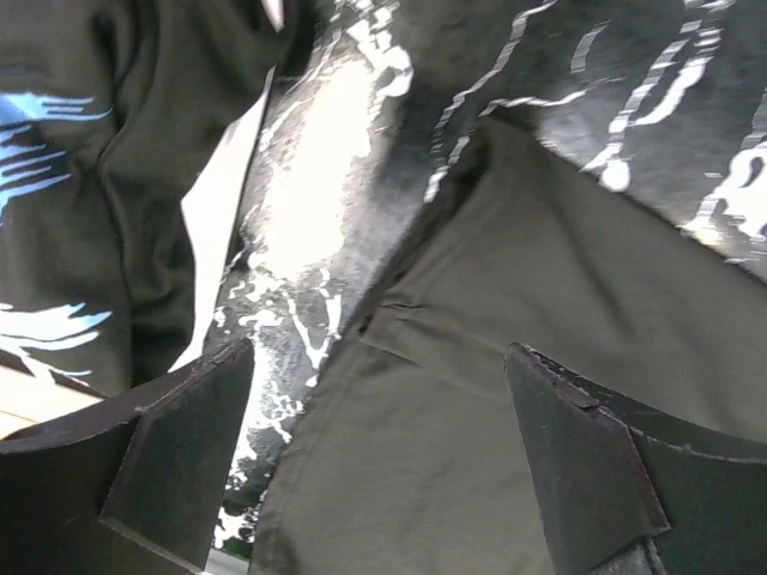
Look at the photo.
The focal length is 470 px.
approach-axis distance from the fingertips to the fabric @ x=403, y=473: 21 mm
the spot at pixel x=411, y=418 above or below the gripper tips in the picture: below
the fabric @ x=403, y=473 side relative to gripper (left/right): right
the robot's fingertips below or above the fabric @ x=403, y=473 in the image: above
